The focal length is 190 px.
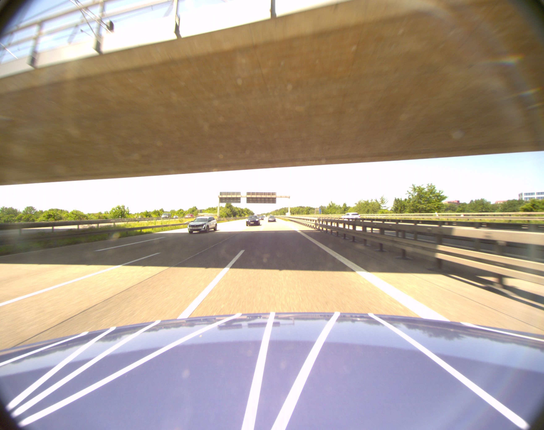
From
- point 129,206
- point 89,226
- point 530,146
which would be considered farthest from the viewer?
point 129,206

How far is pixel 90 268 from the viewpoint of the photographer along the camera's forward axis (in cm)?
677

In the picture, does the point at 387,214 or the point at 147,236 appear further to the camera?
the point at 387,214

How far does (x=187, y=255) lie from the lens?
27.8ft

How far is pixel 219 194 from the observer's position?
58.8 meters

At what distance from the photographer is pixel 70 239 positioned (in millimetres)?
15202

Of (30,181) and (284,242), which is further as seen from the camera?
(30,181)

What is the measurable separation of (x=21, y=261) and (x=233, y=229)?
16120 millimetres

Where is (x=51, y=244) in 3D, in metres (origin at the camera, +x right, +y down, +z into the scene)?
(-15.57, 1.93, 13.43)

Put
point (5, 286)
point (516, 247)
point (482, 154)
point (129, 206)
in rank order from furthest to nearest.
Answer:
point (129, 206) > point (482, 154) > point (5, 286) > point (516, 247)

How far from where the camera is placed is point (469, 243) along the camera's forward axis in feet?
12.7

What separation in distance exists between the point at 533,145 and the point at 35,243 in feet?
95.5

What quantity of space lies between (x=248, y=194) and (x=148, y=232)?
39.8m

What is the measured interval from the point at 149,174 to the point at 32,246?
8301 mm

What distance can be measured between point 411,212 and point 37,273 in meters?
46.8

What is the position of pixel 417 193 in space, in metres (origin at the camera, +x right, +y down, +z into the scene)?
(25.59, -4.11, 33.81)

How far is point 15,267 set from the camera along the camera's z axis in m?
7.42

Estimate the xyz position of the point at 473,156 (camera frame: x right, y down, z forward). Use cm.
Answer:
(1327, -404, 1267)

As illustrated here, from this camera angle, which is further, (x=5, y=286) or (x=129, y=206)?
(x=129, y=206)

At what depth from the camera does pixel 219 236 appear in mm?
16363

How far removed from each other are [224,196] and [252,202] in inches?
332

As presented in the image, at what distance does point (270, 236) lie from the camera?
14.8 m

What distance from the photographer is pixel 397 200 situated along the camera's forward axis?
39085 millimetres
